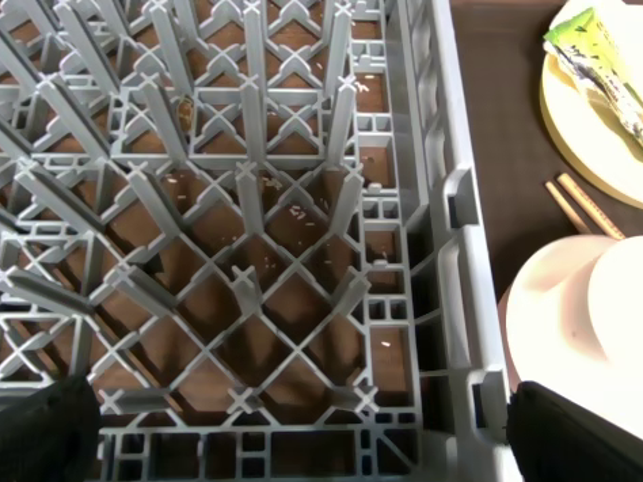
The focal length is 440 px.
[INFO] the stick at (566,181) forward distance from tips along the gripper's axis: 233 mm
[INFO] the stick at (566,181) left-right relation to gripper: Right
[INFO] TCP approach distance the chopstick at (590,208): 218 mm
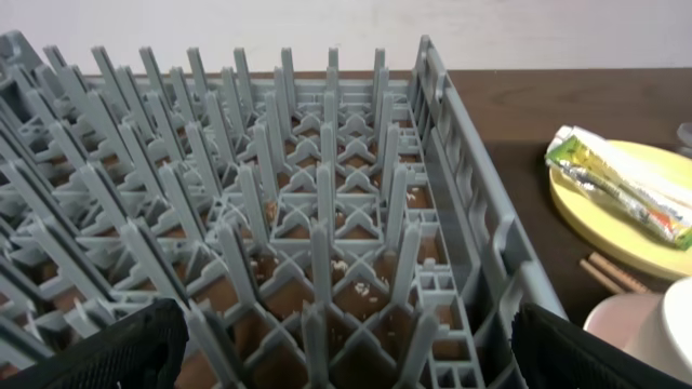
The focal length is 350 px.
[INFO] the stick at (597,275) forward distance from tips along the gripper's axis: 150 mm
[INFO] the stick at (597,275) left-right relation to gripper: Right
